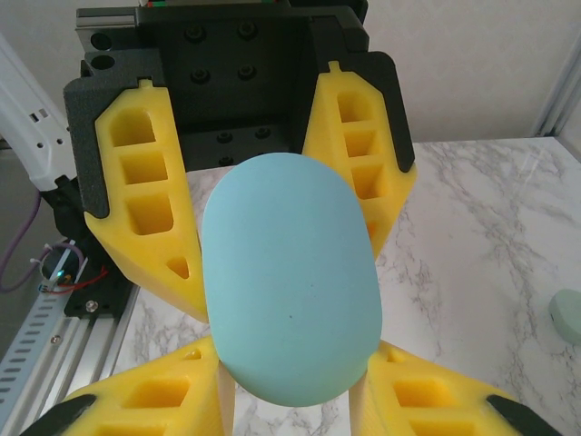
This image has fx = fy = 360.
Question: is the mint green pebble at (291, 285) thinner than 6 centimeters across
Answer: Yep

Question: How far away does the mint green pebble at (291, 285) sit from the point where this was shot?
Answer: Maybe 78 millimeters.

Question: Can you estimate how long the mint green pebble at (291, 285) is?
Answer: That's around 57 millimeters.

